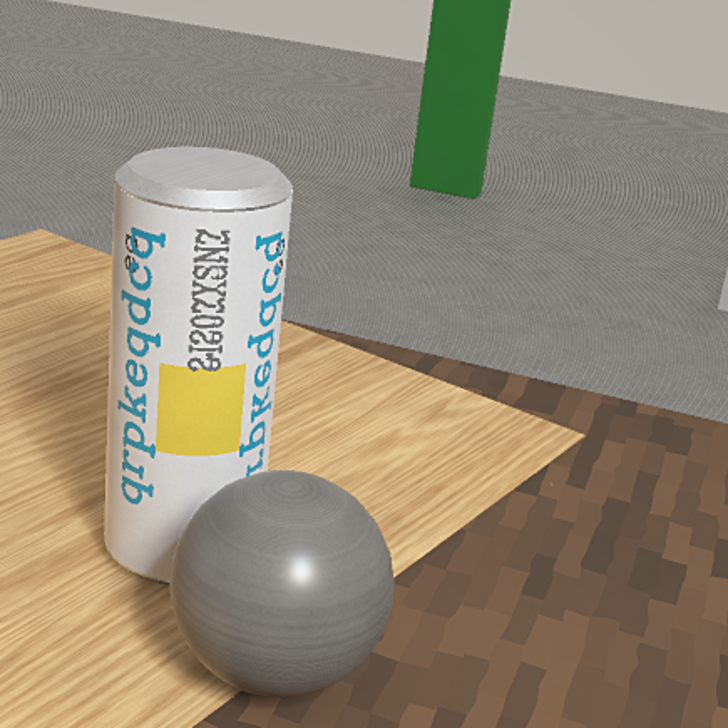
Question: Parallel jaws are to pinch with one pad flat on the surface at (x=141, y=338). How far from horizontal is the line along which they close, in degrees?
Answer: 0 degrees.

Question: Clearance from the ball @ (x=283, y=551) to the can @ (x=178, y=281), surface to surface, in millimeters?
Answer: 12 millimeters.

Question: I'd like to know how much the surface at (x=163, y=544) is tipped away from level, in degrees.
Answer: 90 degrees.

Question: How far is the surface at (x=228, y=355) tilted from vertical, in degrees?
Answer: 0 degrees.

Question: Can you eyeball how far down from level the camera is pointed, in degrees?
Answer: 24 degrees.

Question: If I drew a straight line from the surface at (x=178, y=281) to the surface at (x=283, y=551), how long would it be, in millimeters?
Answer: 85 millimeters.

